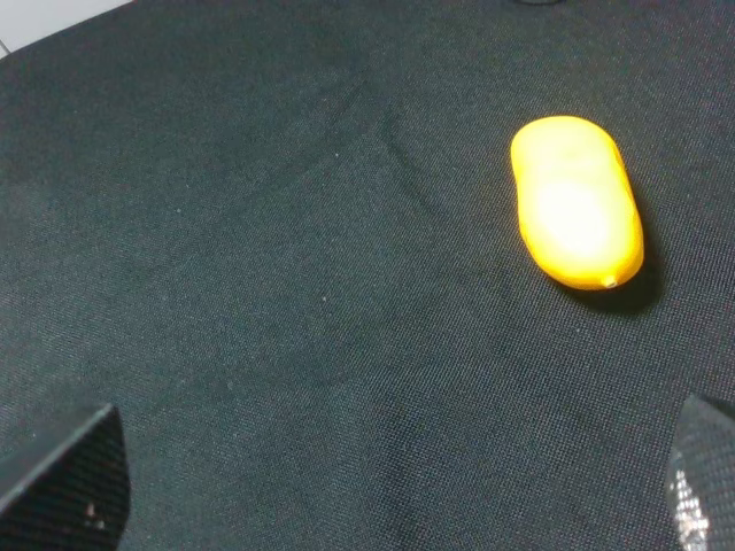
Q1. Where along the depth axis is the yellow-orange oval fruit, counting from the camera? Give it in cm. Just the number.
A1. 36.4

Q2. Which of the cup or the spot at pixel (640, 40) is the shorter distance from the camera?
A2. Not in this picture.

